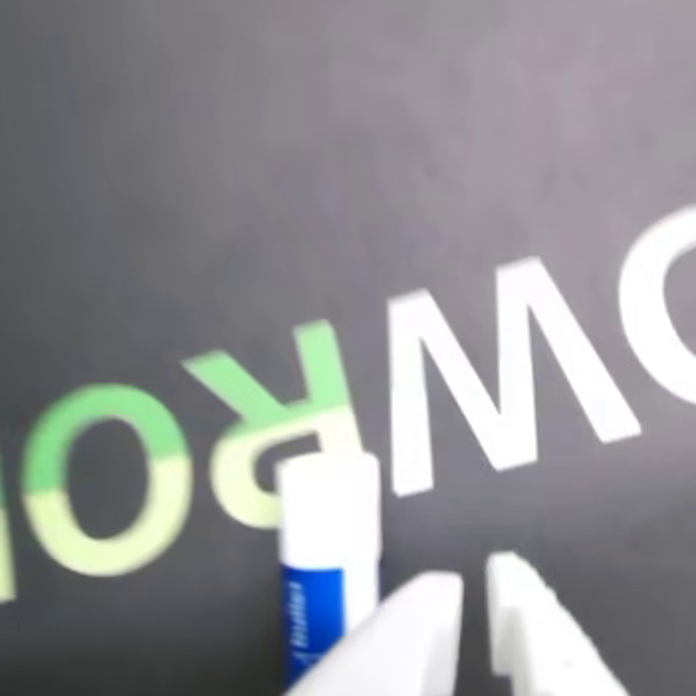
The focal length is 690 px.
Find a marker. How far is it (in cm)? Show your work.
Location: (332, 492)
Endpoints: (282, 568), (377, 565)
Apparent span = √((377 - 282)² + (568 - 565)²) = 95 px
Real span ≈ 1.7 cm
Depth = focal length · real span / apparent span = 690 · 1.7 / 95 = 12.3 cm
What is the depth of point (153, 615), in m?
0.143
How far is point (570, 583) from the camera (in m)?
0.132
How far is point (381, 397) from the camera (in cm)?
14.2
